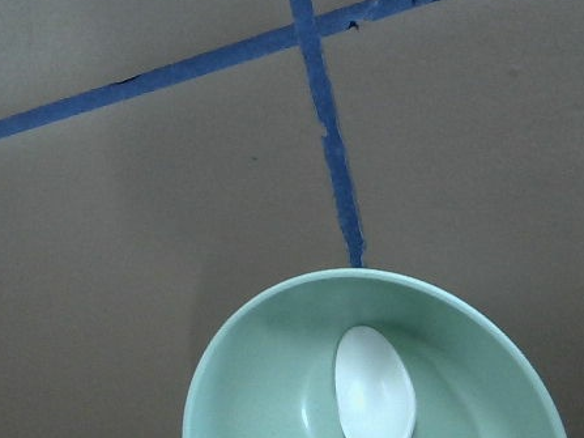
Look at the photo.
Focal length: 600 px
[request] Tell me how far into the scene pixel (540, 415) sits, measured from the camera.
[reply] 19.2 cm
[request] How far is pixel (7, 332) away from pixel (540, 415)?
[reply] 27.0 cm
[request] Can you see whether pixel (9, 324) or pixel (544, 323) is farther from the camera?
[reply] pixel (9, 324)
